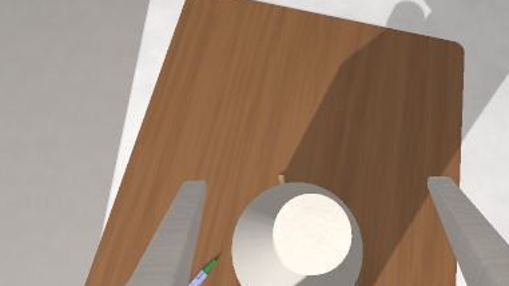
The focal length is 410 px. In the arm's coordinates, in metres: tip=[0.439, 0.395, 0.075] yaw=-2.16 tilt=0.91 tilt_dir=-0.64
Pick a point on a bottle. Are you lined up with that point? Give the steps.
Bottle: at (302, 246)
Going straight down, the gripper lands at: (304, 206)
Error right in the picture ≈ -0.001 m
Error up in the picture ≈ -0.015 m
Picture right, in the arm's axes = (cos(yaw), sin(yaw)) = (cos(-2.16), sin(-2.16)) = (-0.556, -0.831)
Picture up, in the arm's axes = (-sin(yaw), cos(yaw)) = (0.831, -0.556)
Move = error right · picture right + error up · picture up = -0.001 · (-0.556, -0.831) + (-0.015) · (0.831, -0.556) = (-0.012, 0.009) m
New position = tip + move = (0.439, 0.395) + (-0.012, 0.009) = (0.427, 0.404) m
Distance to move = √((-0.012)² + 0.009²) = 0.015 m
Lined up (within 0.02 m)? 0.015 < 0.02, so yes
